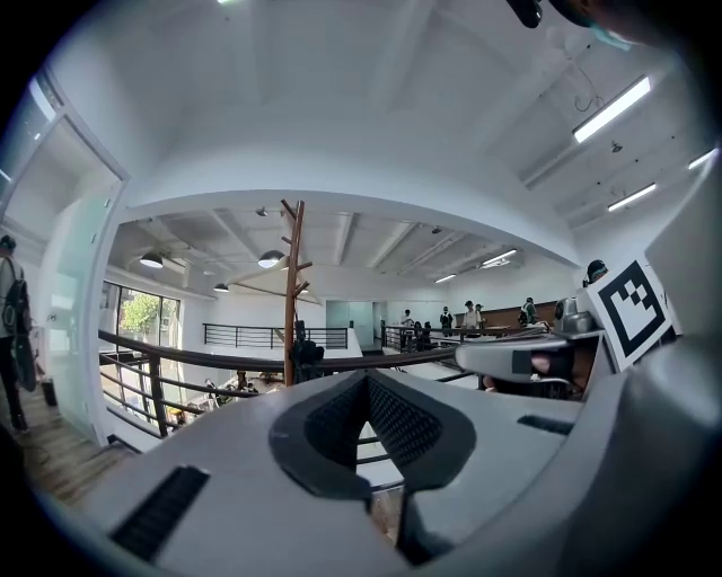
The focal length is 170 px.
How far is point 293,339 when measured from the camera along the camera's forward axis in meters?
0.570

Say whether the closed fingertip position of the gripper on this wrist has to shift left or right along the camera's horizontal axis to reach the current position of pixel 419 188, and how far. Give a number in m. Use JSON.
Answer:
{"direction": "right", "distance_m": 0.510}

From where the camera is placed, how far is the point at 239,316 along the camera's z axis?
5683mm

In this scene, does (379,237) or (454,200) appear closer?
(454,200)

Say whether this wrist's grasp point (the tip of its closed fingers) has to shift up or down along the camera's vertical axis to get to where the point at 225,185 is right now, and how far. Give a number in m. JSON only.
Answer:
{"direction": "up", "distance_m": 0.860}

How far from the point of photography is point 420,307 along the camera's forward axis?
252.06 inches

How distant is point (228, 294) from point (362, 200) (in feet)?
22.691

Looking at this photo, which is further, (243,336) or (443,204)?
(243,336)

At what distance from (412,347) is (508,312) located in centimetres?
350.5

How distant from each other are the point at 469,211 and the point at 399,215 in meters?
0.774

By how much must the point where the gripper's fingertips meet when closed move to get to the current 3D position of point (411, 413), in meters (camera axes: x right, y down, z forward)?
(0.014, 0.004, -0.045)

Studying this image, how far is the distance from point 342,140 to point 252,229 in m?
3.558

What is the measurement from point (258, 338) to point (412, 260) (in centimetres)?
630.5

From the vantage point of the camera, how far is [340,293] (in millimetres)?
5963

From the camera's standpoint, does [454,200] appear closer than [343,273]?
Yes

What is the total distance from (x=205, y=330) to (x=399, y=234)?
776.8 centimetres

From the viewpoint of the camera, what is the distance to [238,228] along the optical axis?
3510 mm

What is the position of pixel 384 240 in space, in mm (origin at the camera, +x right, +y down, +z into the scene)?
(625, -1325, 4710)

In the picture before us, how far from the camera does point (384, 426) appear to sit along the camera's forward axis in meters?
0.081

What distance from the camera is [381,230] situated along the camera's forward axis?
426.1 centimetres

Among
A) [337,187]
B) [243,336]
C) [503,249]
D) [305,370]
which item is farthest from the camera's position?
[243,336]

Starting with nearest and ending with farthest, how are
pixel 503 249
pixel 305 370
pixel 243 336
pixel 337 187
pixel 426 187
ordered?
1. pixel 305 370
2. pixel 337 187
3. pixel 426 187
4. pixel 503 249
5. pixel 243 336

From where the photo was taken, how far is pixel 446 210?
141.4 cm

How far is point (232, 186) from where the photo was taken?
1023 millimetres

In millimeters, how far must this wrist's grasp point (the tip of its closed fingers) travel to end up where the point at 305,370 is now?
496

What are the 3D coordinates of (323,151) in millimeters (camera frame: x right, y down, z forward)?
(-344, -1204, 1255)

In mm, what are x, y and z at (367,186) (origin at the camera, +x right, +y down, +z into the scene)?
(41, -817, 1261)
